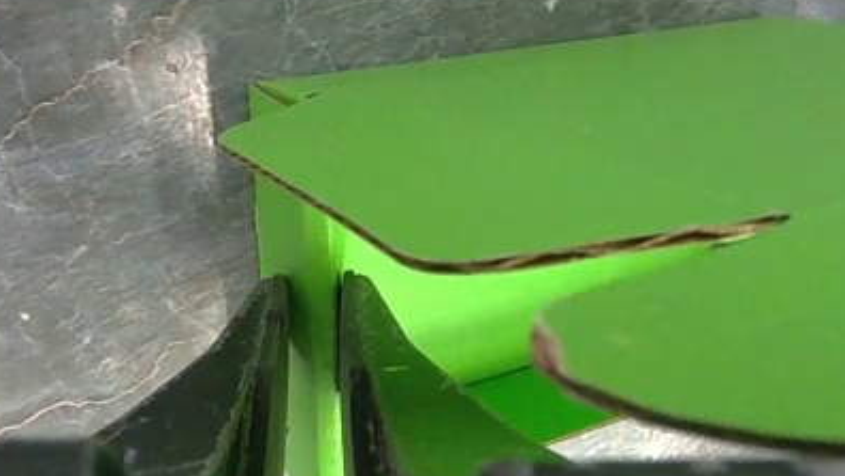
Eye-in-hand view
Operator: Tell me whether the paper box located at [504, 184] is left or right of the end effector.
Robot: right
